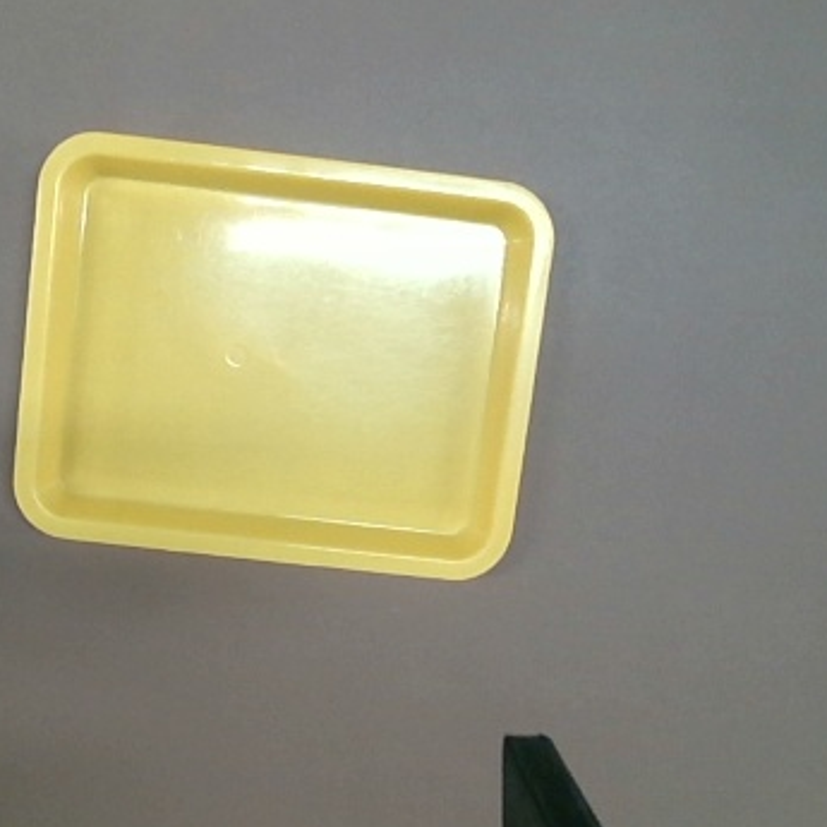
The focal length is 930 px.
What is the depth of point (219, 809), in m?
0.664
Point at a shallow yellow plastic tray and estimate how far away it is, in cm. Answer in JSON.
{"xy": [281, 351], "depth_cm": 63.0}
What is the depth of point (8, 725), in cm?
65.6
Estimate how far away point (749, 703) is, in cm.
66.0
